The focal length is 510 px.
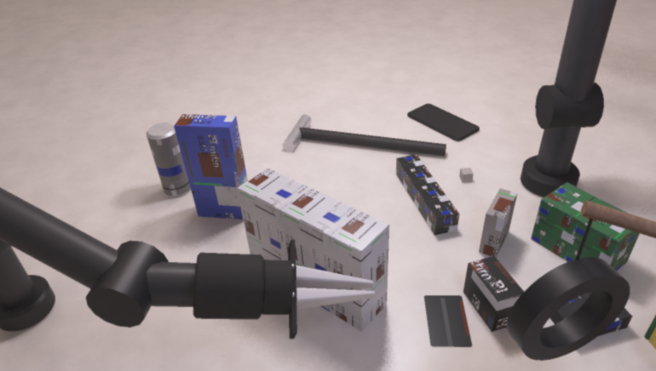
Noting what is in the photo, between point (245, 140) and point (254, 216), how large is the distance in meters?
0.408

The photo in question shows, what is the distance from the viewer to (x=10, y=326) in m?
0.710

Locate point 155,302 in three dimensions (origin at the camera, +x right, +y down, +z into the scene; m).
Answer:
(-0.184, 0.125, 0.541)

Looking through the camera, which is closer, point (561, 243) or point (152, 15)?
point (561, 243)

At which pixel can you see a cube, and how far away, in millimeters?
(466,174), 936 millimeters

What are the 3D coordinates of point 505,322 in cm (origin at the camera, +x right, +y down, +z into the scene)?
(23.5, 18.1, 68.1)

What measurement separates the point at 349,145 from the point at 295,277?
20.68 inches

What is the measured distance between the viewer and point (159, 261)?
558mm

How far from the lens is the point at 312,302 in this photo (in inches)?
22.67

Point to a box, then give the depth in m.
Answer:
(491, 291), 0.662 m

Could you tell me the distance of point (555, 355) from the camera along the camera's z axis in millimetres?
504

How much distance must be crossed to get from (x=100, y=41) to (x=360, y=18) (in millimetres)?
834

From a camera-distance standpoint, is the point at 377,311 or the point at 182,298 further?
the point at 377,311

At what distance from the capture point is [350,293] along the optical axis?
1.925 ft

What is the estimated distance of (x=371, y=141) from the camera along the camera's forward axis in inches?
40.76

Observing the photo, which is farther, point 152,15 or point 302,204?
point 152,15

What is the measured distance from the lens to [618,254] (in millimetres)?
722

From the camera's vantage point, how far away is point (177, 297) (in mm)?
542

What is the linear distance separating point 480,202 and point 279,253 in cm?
38.2
